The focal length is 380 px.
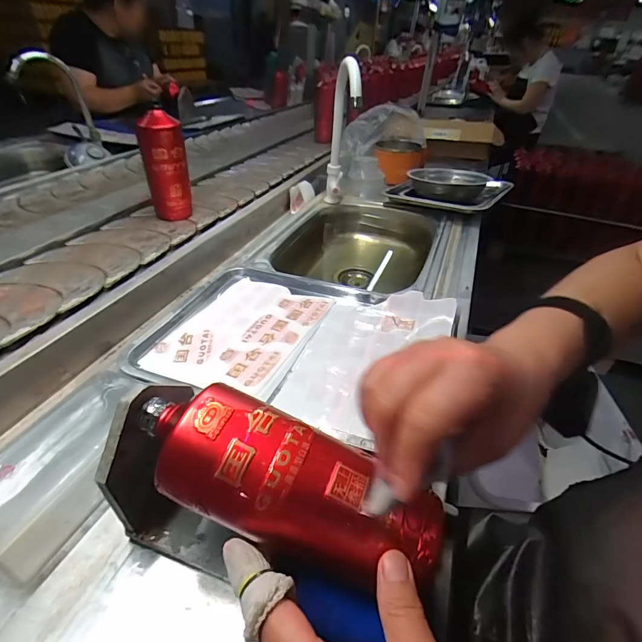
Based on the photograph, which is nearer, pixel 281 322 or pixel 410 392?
pixel 410 392

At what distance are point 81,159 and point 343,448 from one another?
3.838 ft

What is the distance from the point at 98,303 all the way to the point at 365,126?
93.5 cm

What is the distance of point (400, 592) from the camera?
0.197 metres

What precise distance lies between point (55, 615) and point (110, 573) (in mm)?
38

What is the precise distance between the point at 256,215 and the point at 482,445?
2.382 ft

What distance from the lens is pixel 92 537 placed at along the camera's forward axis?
1.047 ft

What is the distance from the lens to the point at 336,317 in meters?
0.563

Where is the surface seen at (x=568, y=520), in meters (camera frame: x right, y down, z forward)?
(0.182, 0.146, 0.278)

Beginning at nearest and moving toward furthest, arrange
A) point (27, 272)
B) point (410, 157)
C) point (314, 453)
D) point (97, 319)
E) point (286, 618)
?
point (286, 618) < point (314, 453) < point (97, 319) < point (27, 272) < point (410, 157)

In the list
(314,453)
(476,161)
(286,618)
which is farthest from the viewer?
(476,161)

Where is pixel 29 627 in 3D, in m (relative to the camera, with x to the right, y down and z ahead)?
(-0.207, 0.218, 0.269)

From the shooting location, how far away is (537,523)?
0.322 m

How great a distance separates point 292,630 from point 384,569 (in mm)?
55

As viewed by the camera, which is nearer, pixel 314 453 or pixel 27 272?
pixel 314 453

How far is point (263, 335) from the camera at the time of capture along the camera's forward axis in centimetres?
53.0

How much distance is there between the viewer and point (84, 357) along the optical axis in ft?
1.684

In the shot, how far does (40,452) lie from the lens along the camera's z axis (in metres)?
0.329

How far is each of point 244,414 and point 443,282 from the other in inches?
20.12

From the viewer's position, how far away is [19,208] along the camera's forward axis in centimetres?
78.2

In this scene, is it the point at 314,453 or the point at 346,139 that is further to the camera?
the point at 346,139

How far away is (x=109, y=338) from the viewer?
538 mm

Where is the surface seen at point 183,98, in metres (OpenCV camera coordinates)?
(-0.549, -0.889, 1.511)
